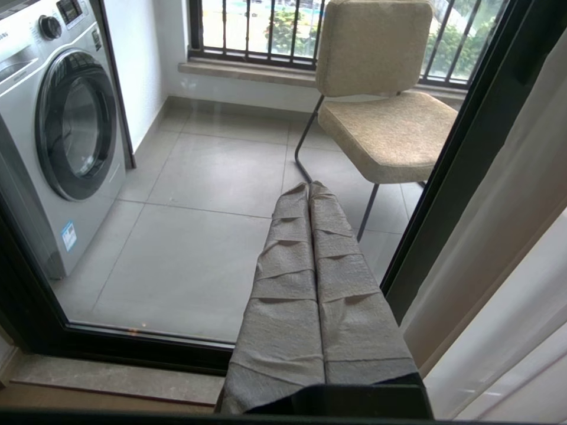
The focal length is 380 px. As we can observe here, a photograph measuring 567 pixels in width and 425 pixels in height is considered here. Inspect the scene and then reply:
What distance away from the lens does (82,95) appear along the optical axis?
1.192 meters

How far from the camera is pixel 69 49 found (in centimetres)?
109.5

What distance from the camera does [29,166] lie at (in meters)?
0.989

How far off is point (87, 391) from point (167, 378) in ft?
0.711

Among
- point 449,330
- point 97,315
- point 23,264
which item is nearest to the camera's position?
point 449,330

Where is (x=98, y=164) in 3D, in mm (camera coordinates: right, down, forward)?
(-649, -166, 1332)

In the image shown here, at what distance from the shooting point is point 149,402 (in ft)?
3.369

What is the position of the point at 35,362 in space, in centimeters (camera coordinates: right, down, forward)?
(-71.2, 43.2, 107.4)

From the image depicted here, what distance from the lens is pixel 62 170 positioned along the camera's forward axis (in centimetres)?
111.5

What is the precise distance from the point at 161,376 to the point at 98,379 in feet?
0.569

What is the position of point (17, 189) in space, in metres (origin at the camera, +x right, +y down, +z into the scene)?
(-0.695, -0.060, 0.984)

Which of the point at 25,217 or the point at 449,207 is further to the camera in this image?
the point at 25,217

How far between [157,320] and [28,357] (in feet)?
1.214

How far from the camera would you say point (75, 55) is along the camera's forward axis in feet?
3.653

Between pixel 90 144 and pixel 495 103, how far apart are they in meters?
1.222

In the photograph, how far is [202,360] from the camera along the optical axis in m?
1.099

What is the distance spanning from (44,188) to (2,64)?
331 mm

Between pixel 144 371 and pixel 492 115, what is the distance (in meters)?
1.060

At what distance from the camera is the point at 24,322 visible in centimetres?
102.2

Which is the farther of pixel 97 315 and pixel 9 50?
pixel 97 315

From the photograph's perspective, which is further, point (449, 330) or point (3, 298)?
point (3, 298)

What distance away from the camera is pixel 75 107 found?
1160 millimetres

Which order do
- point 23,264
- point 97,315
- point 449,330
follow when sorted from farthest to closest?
point 97,315, point 23,264, point 449,330
